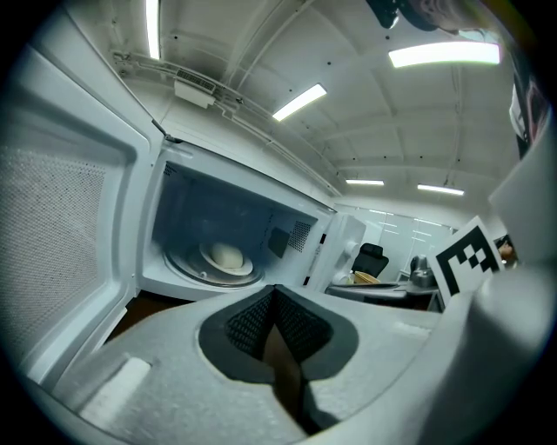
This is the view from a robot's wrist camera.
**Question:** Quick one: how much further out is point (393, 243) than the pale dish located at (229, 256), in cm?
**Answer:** 309.7 cm.

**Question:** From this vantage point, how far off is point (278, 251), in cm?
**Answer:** 36.9 cm.

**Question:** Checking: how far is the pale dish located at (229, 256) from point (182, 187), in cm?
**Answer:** 23.9 cm.

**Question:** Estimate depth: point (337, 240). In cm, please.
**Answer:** 26.1 cm.

